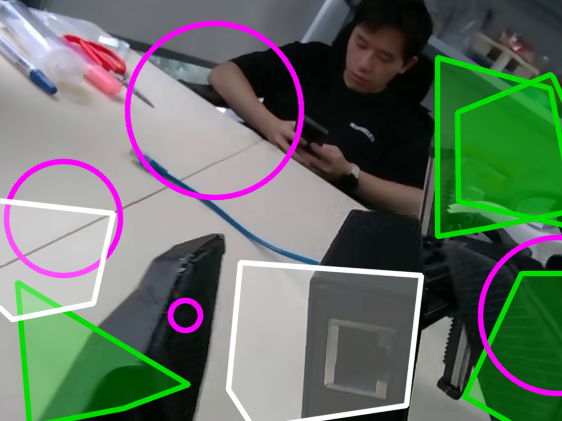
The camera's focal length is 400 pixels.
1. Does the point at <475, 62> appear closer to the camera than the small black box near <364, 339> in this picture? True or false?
false
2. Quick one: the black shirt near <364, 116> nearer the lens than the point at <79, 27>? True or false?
false
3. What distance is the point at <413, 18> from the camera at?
92.4 cm
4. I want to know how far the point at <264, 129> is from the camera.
94.6 cm
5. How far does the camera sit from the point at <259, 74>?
104.7 cm
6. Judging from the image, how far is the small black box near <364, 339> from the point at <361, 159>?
97.6 cm
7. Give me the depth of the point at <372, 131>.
103.7 cm
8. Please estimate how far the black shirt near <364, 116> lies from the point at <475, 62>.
68.2 cm
